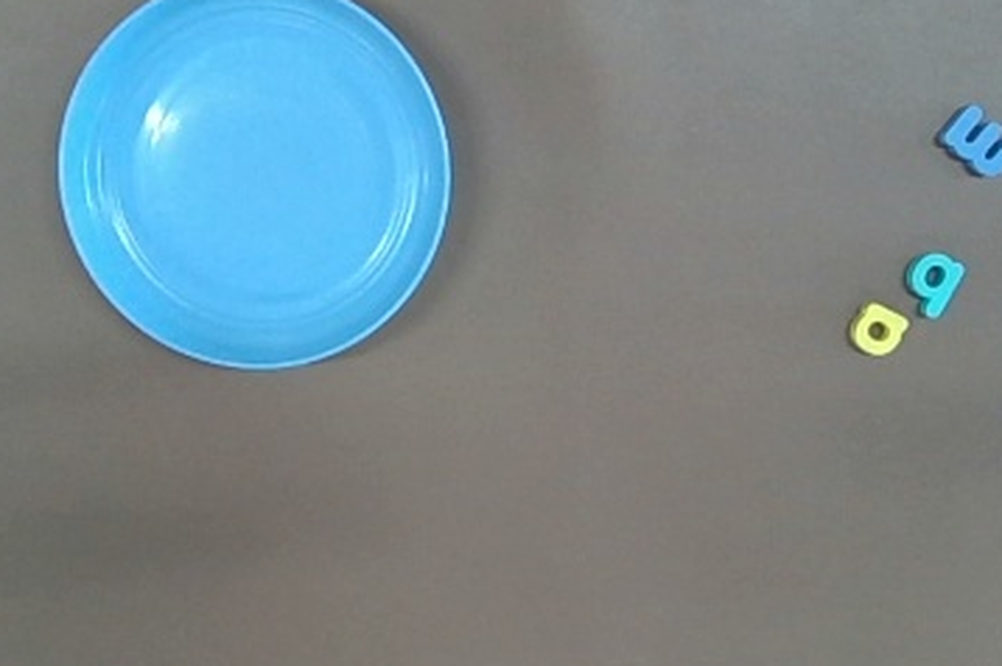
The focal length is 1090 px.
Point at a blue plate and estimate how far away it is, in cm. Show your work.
Pixel: (253, 158)
Edge pixels: (60, 172), (449, 172)
Size in the image = 449 - 60 = 389 px
Actual size ≈ 19.6 cm
Distance from the camera = focal length · actual size / size in the image = 1090 · 19.6 / 389 = 54.9 cm
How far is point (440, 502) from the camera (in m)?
0.596
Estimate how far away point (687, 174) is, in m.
0.564
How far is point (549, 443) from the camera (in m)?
0.589
